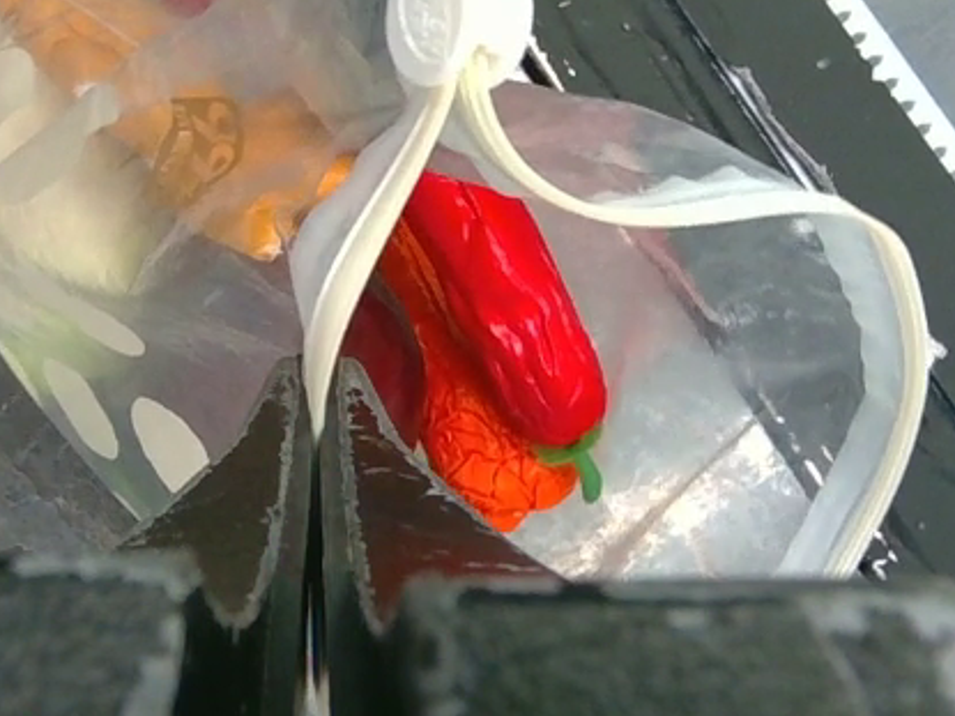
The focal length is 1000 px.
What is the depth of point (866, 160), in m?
0.385
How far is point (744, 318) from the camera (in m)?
0.379
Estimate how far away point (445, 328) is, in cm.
22.4
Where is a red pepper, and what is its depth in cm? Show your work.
Pixel: (509, 307)
Edge pixels: (458, 333), (562, 284)
Size in pixels = sqrt((562 - 458)^2 + (333 - 284)^2) = 115 px
Actual size: about 2.5 cm
Depth = focal length * actual size / size in pixels = 1000 * 2.5 / 115 = 21.7 cm
